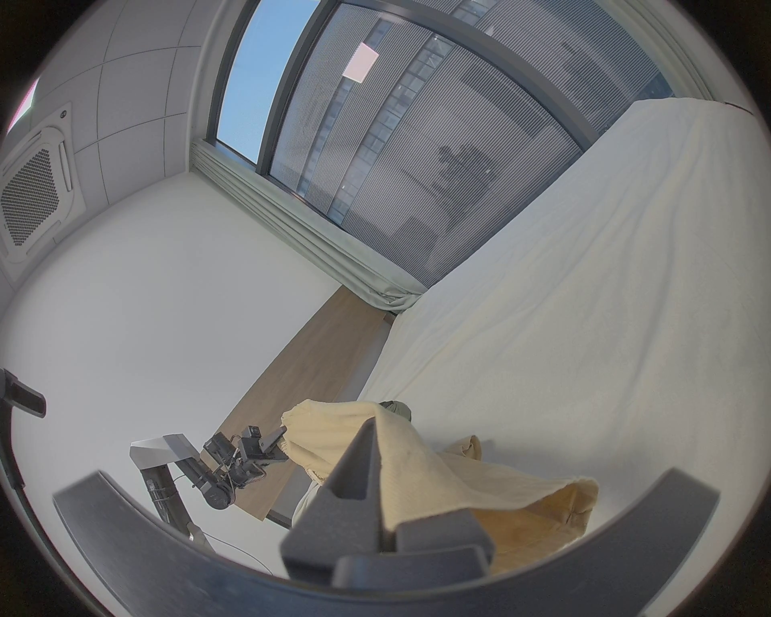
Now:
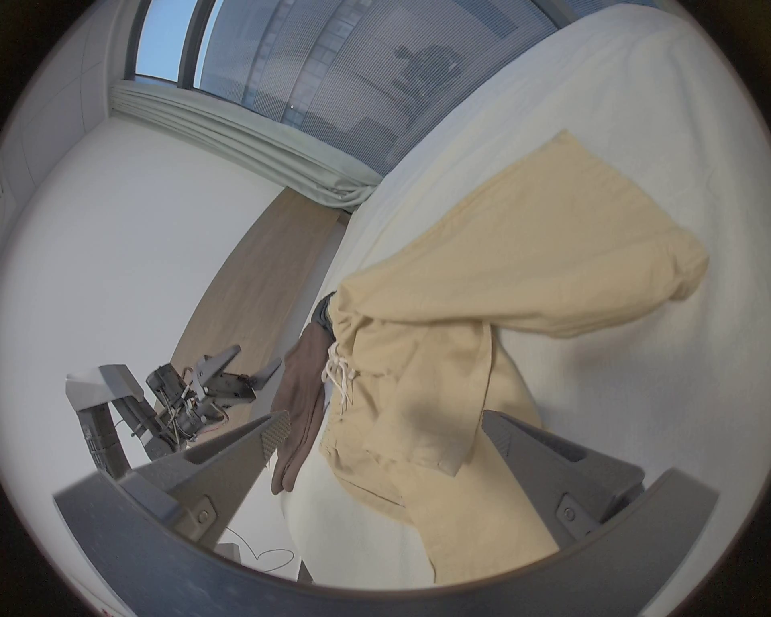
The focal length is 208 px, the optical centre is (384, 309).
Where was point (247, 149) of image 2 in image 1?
[313, 248]
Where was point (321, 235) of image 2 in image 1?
[369, 333]
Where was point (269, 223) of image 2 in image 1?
[326, 317]
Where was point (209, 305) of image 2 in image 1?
[267, 382]
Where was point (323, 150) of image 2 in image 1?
[378, 260]
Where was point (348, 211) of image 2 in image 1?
[394, 313]
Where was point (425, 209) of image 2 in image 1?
[463, 362]
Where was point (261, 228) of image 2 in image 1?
[319, 321]
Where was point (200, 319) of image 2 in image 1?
[258, 392]
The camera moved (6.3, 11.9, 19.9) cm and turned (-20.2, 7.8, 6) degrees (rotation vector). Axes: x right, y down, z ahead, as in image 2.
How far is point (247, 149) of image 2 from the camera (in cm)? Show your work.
Same point in image 1: (313, 248)
Lens distortion: too large to triangulate
Estimated depth: about 86.9 cm
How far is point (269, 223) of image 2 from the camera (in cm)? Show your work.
Same point in image 1: (326, 317)
Lens distortion: too large to triangulate
Estimated depth: about 99.0 cm
